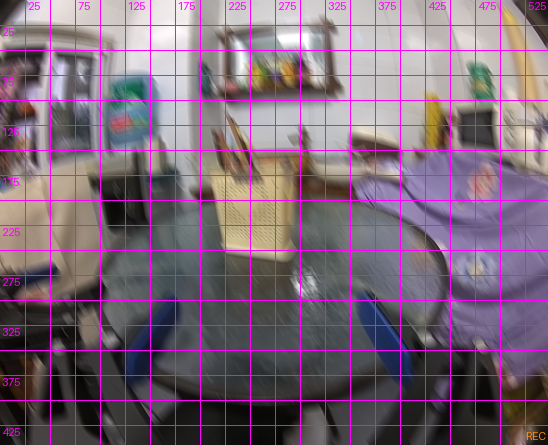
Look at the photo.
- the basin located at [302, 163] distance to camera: 1.028 m
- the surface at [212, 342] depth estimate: 0.212 m
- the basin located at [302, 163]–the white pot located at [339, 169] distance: 0.193 m
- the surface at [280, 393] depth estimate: 0.150 m
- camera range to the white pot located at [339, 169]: 0.912 m
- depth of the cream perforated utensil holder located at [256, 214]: 0.371 m
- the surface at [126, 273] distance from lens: 0.341 m
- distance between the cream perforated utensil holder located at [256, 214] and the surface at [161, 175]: 0.754 m
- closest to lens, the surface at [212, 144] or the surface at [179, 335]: the surface at [179, 335]
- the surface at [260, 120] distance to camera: 1.309 m
